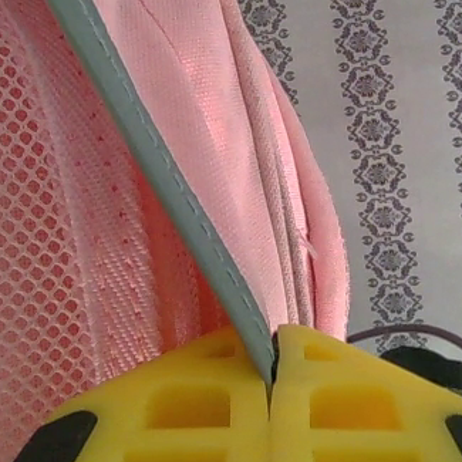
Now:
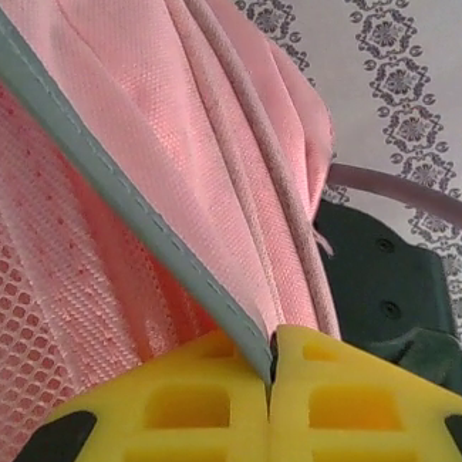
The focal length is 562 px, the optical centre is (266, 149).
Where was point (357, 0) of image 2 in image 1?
[455, 81]
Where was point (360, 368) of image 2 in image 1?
on the gripper
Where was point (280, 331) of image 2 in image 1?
on the gripper
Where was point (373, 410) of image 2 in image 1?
on the gripper
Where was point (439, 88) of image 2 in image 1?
out of view
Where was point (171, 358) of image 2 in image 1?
on the gripper
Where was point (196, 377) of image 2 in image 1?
on the gripper
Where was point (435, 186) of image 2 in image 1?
out of view
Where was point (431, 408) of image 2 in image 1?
on the gripper
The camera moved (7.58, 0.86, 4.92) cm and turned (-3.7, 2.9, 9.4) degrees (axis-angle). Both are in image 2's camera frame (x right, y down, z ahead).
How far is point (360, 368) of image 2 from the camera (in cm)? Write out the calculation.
Same point in image 1: it moves with the camera, so can't triangulate
Depth ~ 7.5 cm
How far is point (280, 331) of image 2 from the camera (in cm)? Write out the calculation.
Same point in image 1: it moves with the camera, so can't triangulate
Depth ~ 8.7 cm
